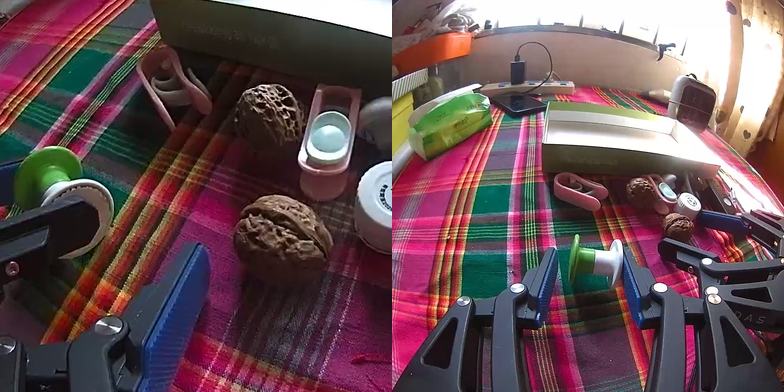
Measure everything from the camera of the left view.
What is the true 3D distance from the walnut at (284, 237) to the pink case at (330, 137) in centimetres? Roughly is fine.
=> Best guess: 4 cm.
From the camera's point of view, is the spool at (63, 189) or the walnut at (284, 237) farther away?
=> The spool, by depth.
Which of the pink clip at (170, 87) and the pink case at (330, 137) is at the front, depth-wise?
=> The pink case, it seems.
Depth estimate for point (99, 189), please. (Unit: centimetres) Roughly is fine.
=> Point (99, 189) sits about 14 cm away.
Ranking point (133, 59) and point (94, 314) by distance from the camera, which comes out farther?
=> Point (133, 59), I'd say.
